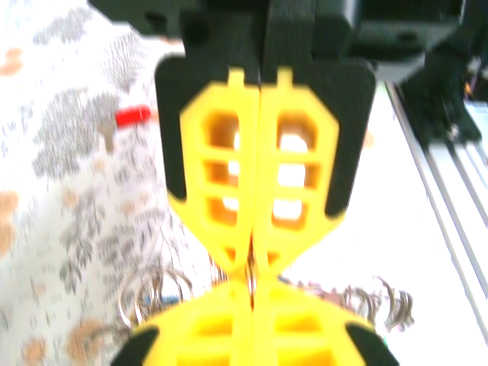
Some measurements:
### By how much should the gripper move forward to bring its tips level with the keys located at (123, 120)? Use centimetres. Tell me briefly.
About 28.5 centimetres.

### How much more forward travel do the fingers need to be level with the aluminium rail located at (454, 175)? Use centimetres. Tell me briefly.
22.2 centimetres.

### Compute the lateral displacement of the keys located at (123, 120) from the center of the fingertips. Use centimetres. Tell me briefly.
15.1 centimetres to the left or so.

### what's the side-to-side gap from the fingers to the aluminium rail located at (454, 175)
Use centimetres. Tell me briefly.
From here, 22.2 centimetres to the right.

